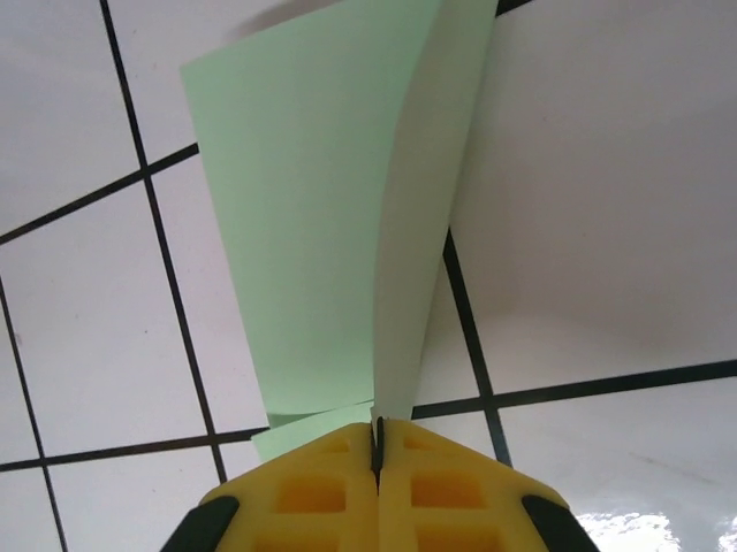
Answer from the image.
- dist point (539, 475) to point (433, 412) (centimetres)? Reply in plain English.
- I'd say 3.2 cm.
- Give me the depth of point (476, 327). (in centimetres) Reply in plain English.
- 12.5 cm or so.
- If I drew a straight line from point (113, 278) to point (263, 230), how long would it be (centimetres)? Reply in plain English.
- approx 7.5 cm
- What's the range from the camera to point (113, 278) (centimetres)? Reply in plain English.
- Looks like 17.5 cm.
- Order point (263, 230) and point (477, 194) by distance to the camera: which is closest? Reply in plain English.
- I'd say point (477, 194).
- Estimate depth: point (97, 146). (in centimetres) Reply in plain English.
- Roughly 17.3 cm.
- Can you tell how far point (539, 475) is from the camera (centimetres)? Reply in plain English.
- Approximately 12.2 cm.
